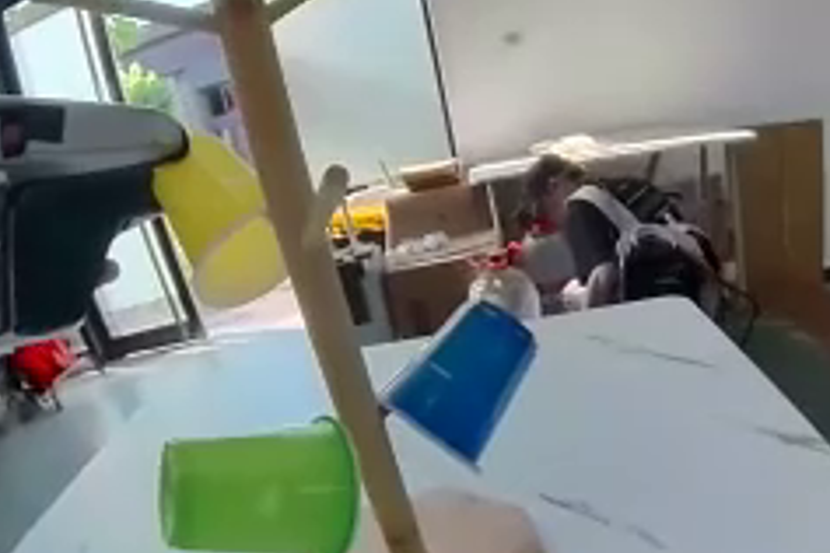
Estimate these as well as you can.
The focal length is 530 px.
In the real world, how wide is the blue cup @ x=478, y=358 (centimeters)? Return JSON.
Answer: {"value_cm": 5.1}
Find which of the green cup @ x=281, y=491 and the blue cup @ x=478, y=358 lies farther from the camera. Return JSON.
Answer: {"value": "blue cup"}
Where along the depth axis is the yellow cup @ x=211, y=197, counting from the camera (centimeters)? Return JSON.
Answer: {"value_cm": 24.1}
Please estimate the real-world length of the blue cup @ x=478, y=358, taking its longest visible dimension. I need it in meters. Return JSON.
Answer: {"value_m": 0.075}
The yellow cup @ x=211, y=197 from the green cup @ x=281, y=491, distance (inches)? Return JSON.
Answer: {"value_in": 5.7}
